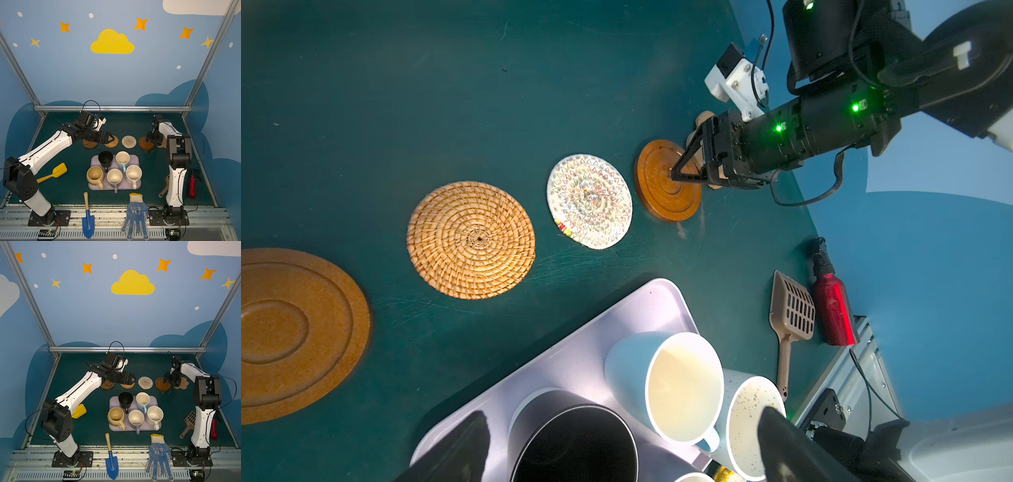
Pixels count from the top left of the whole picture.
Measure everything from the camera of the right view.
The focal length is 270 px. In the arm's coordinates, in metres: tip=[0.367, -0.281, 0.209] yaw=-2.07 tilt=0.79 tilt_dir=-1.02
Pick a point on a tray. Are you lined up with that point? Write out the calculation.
Tray: at (575, 347)
Spot straight below the gripper: (528, 358)
Gap right in the picture ~ 0.046 m
Gap up in the picture ~ 0.008 m
Picture right, in the arm's axes = (cos(yaw), sin(yaw)) = (cos(-2.07), sin(-2.07)) = (-0.479, -0.878)
Picture up, in the arm's axes = (-sin(yaw), cos(yaw)) = (0.878, -0.479)
Move = gap right * picture right + gap up * picture up = 0.046 * (-0.479, -0.878) + 0.008 * (0.878, -0.479) = (-0.015, -0.044) m
New position = tip + move = (0.367, -0.281) + (-0.015, -0.044) = (0.352, -0.325) m
Length of the move = sqrt((-0.015)**2 + (-0.044)**2) = 0.046 m
Lined up (within 0.02 m)? 0.046 >= 0.02, so no
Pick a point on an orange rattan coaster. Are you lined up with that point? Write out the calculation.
Orange rattan coaster: at (470, 240)
Spot straight below the gripper: (528, 358)
Gap right in the picture ~ -0.059 m
Gap up in the picture ~ 0.102 m
Picture right, in the arm's axes = (cos(yaw), sin(yaw)) = (cos(-2.07), sin(-2.07)) = (-0.479, -0.878)
Picture up, in the arm's axes = (-sin(yaw), cos(yaw)) = (0.878, -0.479)
Move = gap right * picture right + gap up * picture up = -0.059 * (-0.479, -0.878) + 0.102 * (0.878, -0.479) = (0.118, 0.003) m
New position = tip + move = (0.367, -0.281) + (0.118, 0.003) = (0.485, -0.278) m
Length of the move = sqrt(0.118**2 + 0.003**2) = 0.118 m
Lined up (within 0.02 m)? 0.118 >= 0.02, so no
